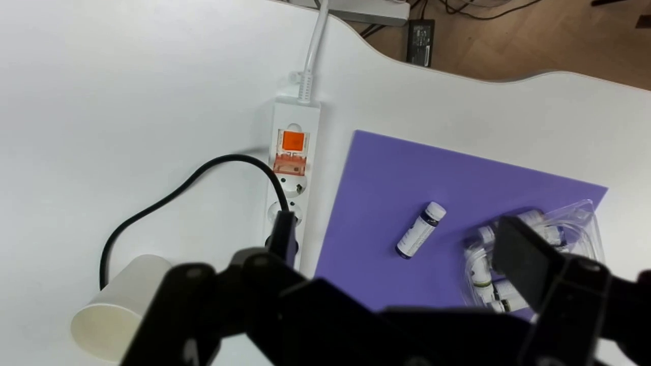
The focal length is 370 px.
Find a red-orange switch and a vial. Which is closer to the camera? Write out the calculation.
Red-orange switch: pixel (293, 141), depth ≈ 39.5 cm
Vial: pixel (419, 231), depth ≈ 46.5 cm
Comparison: 39.5 < 46.5
Closer to the camera: red-orange switch
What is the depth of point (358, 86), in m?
0.407
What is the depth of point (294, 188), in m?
0.415
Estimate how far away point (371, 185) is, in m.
0.458
